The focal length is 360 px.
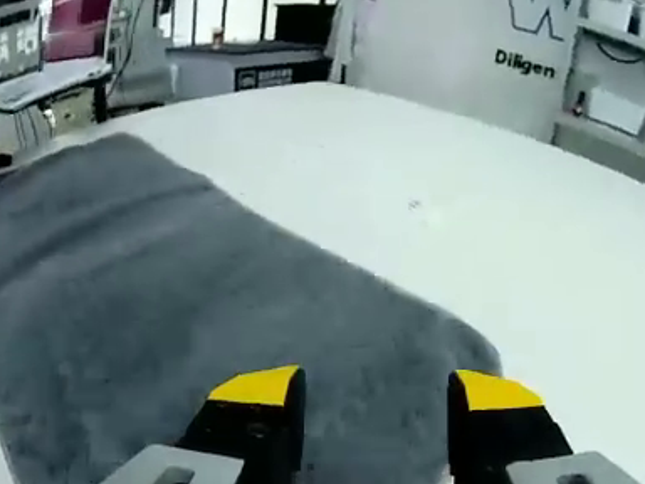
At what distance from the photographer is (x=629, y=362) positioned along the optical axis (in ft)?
0.679

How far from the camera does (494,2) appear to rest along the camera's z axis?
5.174 ft

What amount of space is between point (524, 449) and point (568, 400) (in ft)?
0.622

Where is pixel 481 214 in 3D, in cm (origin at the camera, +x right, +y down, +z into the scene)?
(18.4, -3.0, 38.4)

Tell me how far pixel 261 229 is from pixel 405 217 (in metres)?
0.150

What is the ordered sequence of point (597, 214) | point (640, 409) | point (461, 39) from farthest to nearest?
point (461, 39), point (597, 214), point (640, 409)

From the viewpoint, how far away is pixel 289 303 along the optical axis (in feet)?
0.810

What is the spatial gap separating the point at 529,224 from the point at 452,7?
2.033 m

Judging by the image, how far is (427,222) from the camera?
1.172ft

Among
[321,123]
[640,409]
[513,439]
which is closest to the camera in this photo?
[513,439]

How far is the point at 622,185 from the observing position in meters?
0.544

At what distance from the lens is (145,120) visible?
54.3 cm

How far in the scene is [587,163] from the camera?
615 millimetres

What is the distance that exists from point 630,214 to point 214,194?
0.639m

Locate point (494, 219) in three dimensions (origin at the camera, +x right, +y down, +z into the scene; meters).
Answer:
(0.199, -0.024, 0.379)

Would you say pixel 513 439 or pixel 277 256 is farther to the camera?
pixel 277 256

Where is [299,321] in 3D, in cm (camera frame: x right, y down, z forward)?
(-1.6, 5.3, 23.4)

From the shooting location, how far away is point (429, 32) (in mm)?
1890

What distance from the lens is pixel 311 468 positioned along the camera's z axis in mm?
156

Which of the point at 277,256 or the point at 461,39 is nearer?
the point at 277,256

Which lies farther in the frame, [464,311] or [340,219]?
[340,219]

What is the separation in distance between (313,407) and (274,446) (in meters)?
0.121

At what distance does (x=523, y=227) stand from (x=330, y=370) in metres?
0.295
